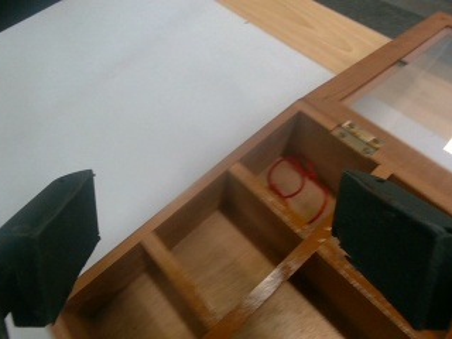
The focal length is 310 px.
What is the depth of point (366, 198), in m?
0.080
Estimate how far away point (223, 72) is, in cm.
28.9
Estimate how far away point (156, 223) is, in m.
0.166
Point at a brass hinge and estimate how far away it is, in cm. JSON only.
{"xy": [355, 137], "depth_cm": 18.0}
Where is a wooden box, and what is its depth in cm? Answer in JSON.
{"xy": [230, 270], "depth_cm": 19.7}
